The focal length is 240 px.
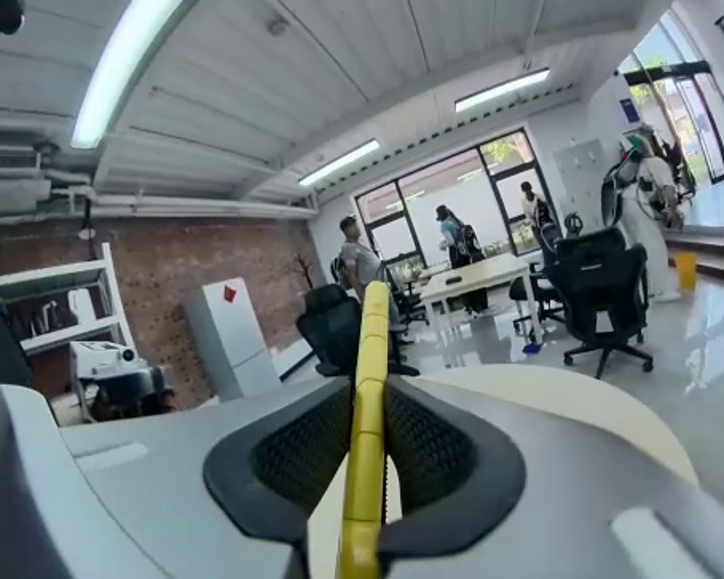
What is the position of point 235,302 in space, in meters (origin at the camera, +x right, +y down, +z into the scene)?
(-1.376, 0.160, 2.464)

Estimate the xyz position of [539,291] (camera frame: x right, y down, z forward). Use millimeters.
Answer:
(1602, 49, 1882)

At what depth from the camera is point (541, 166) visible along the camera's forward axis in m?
3.116

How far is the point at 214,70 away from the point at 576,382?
2.515m

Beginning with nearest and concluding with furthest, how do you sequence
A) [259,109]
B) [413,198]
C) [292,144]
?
[259,109], [292,144], [413,198]

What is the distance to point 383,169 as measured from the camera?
13.283 ft

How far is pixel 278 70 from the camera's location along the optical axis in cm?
138.3

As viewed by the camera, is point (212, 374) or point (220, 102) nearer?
point (220, 102)

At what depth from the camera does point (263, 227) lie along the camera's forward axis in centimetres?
393.0

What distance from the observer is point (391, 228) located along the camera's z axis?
462.7 cm

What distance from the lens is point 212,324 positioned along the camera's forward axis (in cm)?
221.2

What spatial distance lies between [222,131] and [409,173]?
10.848ft

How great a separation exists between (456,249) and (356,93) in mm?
2282

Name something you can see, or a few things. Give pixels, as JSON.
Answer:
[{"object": "knife", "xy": [369, 385]}]

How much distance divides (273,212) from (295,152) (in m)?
1.380

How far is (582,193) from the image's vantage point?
2.644 meters

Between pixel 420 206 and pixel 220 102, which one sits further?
pixel 420 206

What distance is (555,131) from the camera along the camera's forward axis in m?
2.782
